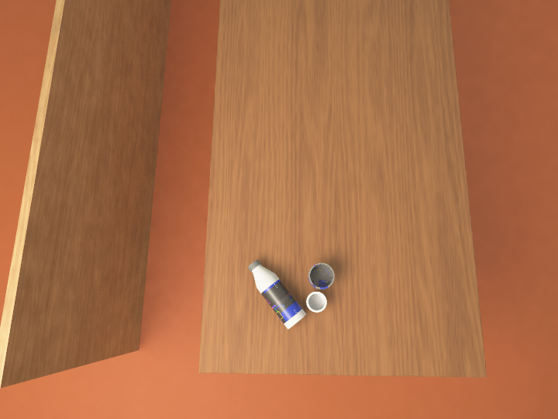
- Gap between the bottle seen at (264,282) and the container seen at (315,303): 1.2 cm
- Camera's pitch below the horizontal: 76°
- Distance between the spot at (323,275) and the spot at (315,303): 6.8 cm
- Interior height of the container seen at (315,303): 3.7 cm
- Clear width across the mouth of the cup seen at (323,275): 5.2 cm
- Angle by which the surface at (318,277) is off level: 0°
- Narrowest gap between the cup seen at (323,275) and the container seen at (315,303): 0.6 cm
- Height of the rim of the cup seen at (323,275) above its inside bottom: 5.1 cm
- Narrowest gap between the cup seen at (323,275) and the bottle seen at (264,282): 4.9 cm
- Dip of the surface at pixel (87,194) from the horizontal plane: 90°
